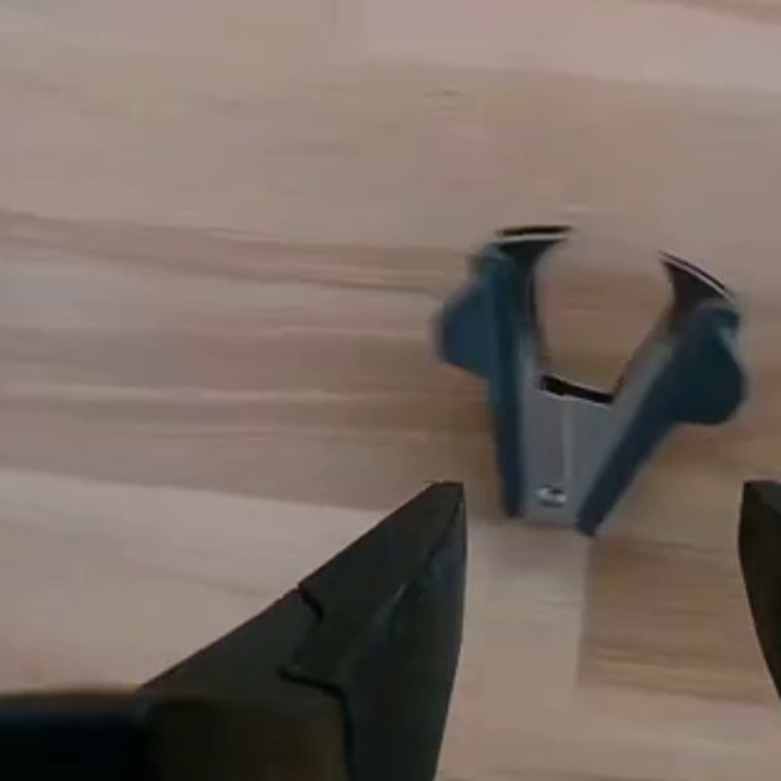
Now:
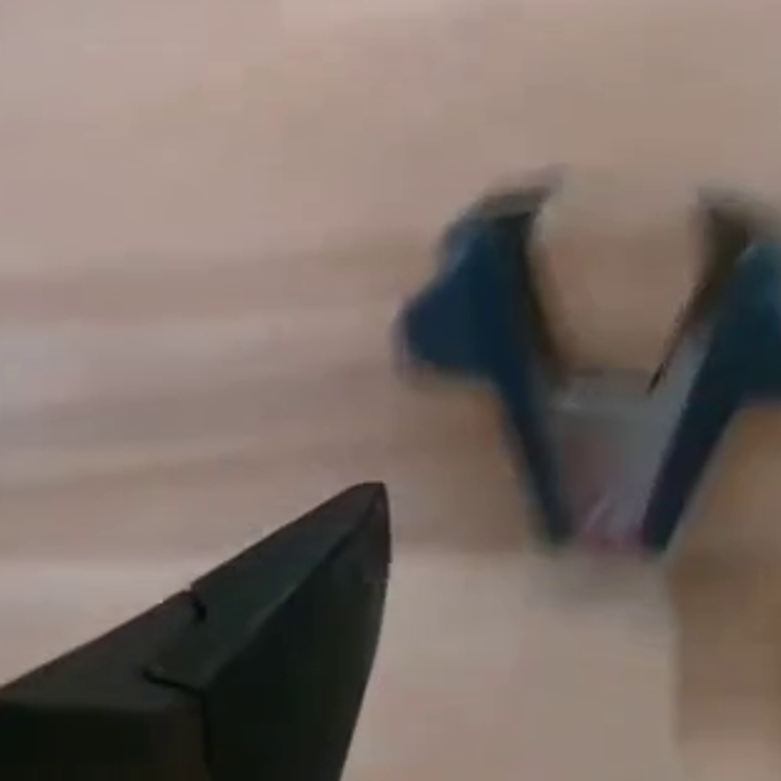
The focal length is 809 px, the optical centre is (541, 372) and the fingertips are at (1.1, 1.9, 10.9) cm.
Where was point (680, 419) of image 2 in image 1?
[627, 428]
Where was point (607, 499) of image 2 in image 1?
[556, 484]
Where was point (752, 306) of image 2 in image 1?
[699, 343]
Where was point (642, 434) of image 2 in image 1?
[594, 435]
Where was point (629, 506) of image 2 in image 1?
[573, 492]
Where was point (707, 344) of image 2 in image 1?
[657, 373]
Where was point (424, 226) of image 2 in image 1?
[447, 241]
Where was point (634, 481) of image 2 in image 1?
[581, 473]
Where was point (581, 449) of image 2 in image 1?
[546, 442]
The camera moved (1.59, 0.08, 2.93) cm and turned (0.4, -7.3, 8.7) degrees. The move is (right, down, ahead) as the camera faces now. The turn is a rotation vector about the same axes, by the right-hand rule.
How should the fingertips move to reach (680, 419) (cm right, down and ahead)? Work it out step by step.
In image 1: (627, 428)
Lens distortion: small
Corrected for the turn = (627, 428) rotated by (-0.4, 7.3, -8.7) degrees = (741, 413)
Disparity in x = 741 - 680 = 61 px
Pixels from centre = 741 - 541 = 200 px
Depth = (focal length * move right - pixels from centre * move ahead) / disparity = (809 * 1.59 - 200 * 2.93) / 61 = (1286.31 - 586) / 61 = 700.31 / 61 = 11.5 cm
Right of the camera = (x - centre x) * depth / focal length = (680 - 541) * 11.5 / 809 = 2.0 cm
Down from the camera = (y - centre y) * depth / focal length = (419 - 372) * 11.5 / 809 = 0.7 cm
Offset = (right, down, depth) - fingertips = (2.0, 0.7, 11.5) - (1.1, 1.9, 10.9) = (0.9, -1.2, 0.6) cm
Would closing now pinch that exact spot? maybe
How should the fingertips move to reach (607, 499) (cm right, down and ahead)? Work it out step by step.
In image 1: (556, 484)
Lens distortion: small
Corrected for the turn = (556, 484) rotated by (-0.4, 7.3, -8.7) degrees = (677, 480)
Disparity in x = 677 - 607 = 70 px
Pixels from centre = 677 - 541 = 136 px
Depth = (focal length * move right - pixels from centre * move ahead) / disparity = (809 * 1.59 - 136 * 2.93) / 70 = (1286.31 - 398.48) / 70 = 887.83 / 70 = 12.7 cm
Right of the camera = (x - centre x) * depth / focal length = (607 - 541) * 12.7 / 809 = 1.0 cm
Down from the camera = (y - centre y) * depth / focal length = (499 - 372) * 12.7 / 809 = 2.0 cm
Offset = (right, down, depth) - fingertips = (1.0, 2.0, 12.7) - (1.1, 1.9, 10.9) = (-0.1, 0.1, 1.8) cm
Would closing now pinch that exact spot? no
